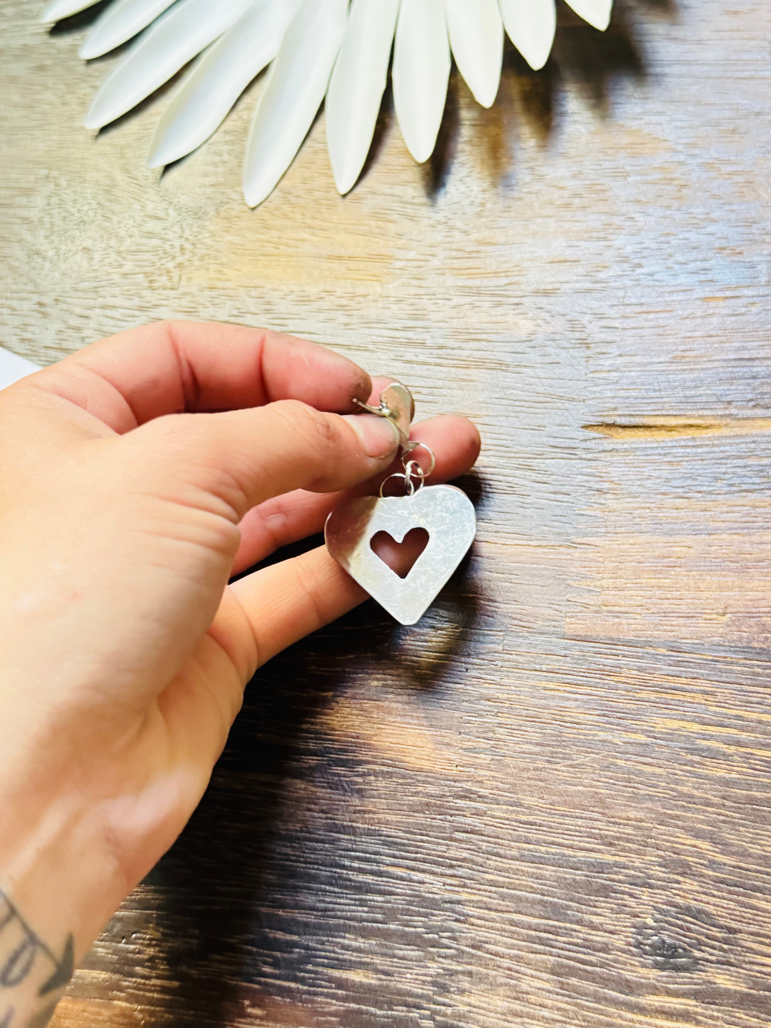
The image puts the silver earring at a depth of 19.6 cm.
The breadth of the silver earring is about 2.8 cm.
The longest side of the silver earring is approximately 4.4 cm.
